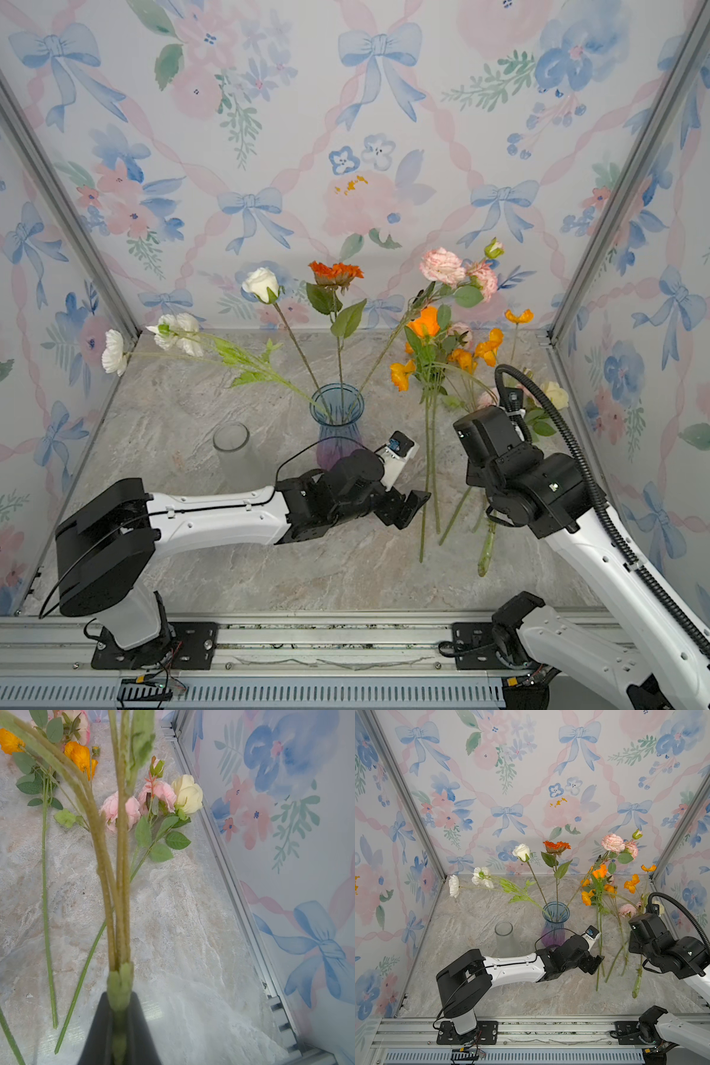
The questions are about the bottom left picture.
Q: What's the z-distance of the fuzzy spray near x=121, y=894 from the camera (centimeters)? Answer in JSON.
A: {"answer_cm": 8.0}
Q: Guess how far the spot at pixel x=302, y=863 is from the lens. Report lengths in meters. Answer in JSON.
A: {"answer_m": 0.392}
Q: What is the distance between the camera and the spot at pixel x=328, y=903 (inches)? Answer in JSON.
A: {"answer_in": 14.7}
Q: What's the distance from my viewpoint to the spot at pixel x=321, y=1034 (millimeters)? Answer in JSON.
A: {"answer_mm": 422}
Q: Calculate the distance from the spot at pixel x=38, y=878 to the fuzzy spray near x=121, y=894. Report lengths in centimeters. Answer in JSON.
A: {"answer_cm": 30.8}
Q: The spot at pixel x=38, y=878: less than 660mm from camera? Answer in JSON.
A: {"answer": true}
